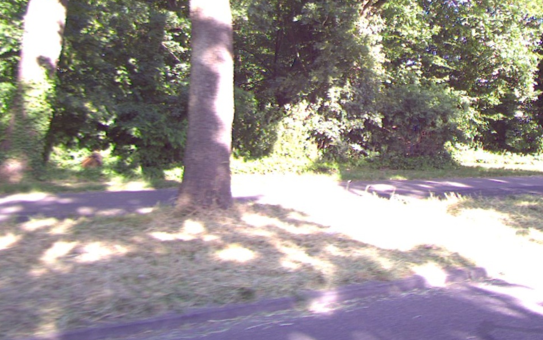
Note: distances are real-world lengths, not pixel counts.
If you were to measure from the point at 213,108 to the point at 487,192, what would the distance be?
5.32m

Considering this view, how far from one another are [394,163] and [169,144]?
5.90m

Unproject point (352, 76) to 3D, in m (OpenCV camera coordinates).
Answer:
(2.31, -2.55, 15.56)

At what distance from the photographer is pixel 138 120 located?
13494mm

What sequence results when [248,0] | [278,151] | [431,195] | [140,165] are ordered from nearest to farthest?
[431,195] < [140,165] < [278,151] < [248,0]

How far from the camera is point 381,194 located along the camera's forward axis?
9168mm

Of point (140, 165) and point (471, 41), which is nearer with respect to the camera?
point (140, 165)

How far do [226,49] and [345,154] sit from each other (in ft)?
28.8

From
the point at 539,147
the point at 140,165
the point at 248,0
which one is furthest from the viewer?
the point at 539,147

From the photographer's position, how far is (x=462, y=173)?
42.1 ft

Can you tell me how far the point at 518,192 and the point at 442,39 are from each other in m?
13.9

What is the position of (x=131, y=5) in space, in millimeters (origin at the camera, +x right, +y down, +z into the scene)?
(-3563, -4056, 14562)

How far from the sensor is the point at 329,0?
15.4 m

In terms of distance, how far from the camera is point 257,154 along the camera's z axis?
566 inches

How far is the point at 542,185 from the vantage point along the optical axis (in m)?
11.2

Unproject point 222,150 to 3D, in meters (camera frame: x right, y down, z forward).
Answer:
(-0.65, -0.27, 7.77)

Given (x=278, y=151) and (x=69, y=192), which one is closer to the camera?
(x=69, y=192)

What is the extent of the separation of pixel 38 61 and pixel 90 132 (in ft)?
8.02

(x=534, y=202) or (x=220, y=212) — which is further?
(x=534, y=202)

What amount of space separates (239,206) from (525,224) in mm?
3755

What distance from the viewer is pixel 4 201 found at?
810 centimetres

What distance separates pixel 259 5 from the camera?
16.4 meters

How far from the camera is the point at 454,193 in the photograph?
9.08m
